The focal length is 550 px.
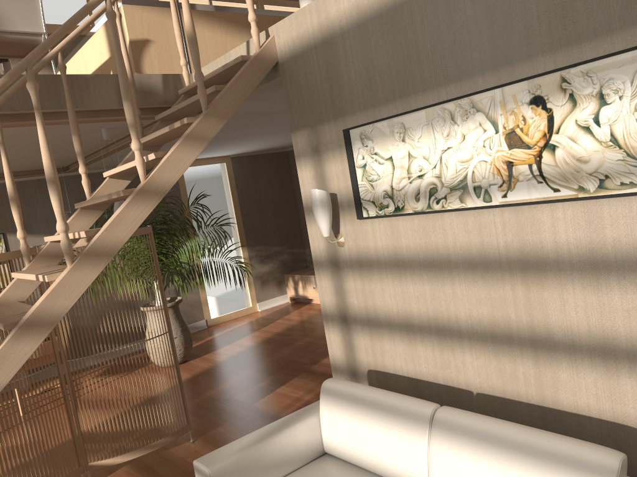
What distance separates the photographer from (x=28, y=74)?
2.46 m

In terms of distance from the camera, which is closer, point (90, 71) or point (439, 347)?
point (439, 347)

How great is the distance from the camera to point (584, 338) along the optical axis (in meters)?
2.14

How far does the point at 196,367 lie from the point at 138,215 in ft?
12.0

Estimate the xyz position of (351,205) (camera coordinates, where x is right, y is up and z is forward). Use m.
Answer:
(0.18, 0.18, 3.03)

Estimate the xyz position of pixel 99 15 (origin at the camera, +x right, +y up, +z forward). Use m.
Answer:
(-1.42, 1.44, 3.57)

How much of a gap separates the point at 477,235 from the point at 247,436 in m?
1.45

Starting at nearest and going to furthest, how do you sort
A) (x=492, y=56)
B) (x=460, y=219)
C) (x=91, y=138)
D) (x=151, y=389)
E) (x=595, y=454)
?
(x=595, y=454), (x=492, y=56), (x=460, y=219), (x=91, y=138), (x=151, y=389)

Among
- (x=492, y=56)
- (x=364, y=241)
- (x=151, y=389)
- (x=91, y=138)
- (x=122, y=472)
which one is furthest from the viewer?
(x=151, y=389)

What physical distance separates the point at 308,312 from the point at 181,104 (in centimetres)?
482

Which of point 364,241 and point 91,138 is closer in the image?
point 364,241

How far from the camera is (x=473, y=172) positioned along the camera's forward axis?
2.37 metres

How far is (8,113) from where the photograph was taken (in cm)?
333

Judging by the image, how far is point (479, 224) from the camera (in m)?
2.41

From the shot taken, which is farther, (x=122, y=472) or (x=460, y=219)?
(x=122, y=472)

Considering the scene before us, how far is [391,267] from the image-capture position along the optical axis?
288cm

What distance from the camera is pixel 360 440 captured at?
2.55 metres

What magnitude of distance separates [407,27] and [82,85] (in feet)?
7.33

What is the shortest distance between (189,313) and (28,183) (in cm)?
265

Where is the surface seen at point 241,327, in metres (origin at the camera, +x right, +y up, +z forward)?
(-1.05, -1.22, 7.55)

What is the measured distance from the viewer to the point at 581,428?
2.23 meters

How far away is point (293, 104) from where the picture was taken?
3.25m

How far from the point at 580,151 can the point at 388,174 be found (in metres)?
0.96
